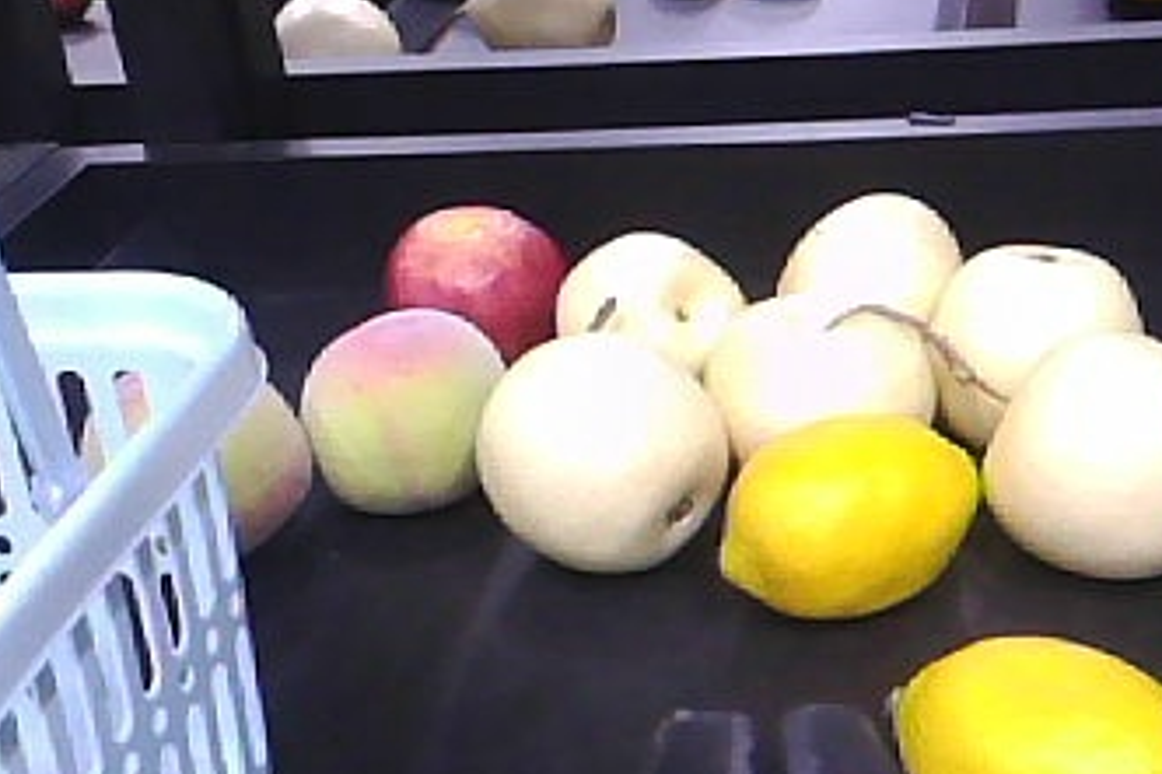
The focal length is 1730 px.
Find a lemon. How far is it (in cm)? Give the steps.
Pixel: (855, 506)
Edge pixels: (726, 516), (971, 516)
Apparent size = 971 - 726 = 245 px
Physical size ~ 8.1 cm
Distance = focal length * physical size / apparent size = 1730 * 8.1 / 245 = 57.2 cm
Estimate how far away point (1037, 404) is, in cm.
56.6
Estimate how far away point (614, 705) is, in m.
0.55
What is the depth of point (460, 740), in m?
0.54
